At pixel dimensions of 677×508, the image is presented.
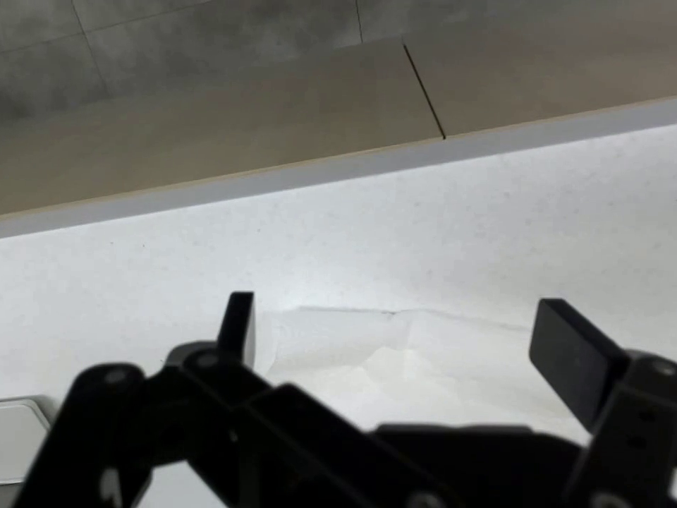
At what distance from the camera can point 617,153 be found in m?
0.323

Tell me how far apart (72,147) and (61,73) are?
641mm

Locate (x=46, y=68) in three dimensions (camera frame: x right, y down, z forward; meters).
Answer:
(-0.683, -0.434, 1.166)

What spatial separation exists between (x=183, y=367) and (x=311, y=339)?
0.965 ft

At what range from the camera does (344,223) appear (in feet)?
1.156

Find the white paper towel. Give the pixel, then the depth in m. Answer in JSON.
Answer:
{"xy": [410, 381], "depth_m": 0.419}

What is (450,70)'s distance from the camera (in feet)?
2.041

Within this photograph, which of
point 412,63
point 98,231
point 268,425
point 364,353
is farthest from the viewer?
point 412,63

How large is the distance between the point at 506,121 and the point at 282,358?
0.836 ft

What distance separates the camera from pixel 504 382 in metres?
0.414

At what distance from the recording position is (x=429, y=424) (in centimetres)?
44.1

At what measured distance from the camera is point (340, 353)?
40.8 cm

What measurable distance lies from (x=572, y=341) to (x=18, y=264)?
0.392 m

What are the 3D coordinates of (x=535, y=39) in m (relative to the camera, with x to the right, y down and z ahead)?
(0.247, -0.270, 0.676)

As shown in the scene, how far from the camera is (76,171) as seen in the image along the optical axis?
54.1 cm

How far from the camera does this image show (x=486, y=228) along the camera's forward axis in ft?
1.147

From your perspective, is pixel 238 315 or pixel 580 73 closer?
pixel 238 315

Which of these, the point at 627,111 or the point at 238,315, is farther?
the point at 627,111
